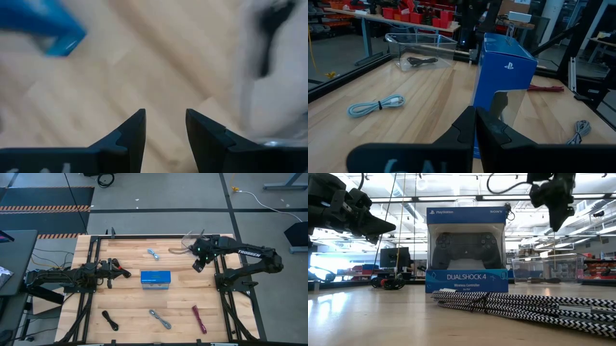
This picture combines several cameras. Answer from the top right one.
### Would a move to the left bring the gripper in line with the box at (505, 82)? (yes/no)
No

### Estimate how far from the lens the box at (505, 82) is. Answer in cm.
20.1

